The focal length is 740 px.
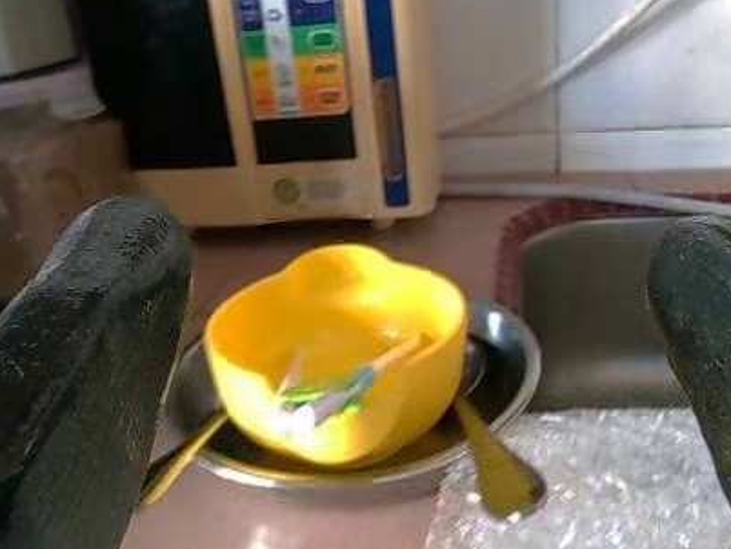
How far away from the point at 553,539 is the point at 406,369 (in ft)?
0.246

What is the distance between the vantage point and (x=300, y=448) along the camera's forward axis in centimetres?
27.0

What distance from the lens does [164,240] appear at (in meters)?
0.090

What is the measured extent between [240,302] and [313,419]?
3.50 inches

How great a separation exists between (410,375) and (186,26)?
0.320 meters

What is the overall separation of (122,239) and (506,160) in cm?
58.7

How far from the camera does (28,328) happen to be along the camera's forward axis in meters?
0.069

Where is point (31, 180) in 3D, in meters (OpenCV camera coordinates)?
(-0.198, -0.056, 0.431)

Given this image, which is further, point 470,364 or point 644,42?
point 644,42

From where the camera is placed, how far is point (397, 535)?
0.269m

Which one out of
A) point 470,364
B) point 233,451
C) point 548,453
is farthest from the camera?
point 470,364

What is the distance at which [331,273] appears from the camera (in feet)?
1.204

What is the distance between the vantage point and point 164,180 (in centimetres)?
52.7

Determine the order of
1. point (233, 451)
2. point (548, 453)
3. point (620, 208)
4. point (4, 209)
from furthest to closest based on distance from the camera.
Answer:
point (620, 208), point (4, 209), point (233, 451), point (548, 453)

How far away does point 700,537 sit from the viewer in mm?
220

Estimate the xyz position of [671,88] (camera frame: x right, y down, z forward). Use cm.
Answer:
(25.7, -15.6, 59.4)

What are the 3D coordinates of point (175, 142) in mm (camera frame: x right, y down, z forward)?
(-135, -94, 513)

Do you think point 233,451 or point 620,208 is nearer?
point 233,451

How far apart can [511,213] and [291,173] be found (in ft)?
0.575

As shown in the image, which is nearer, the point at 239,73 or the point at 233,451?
the point at 233,451

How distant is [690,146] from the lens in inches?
24.05

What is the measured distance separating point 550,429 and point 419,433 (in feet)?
0.163

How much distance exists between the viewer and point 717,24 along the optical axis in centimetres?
56.9
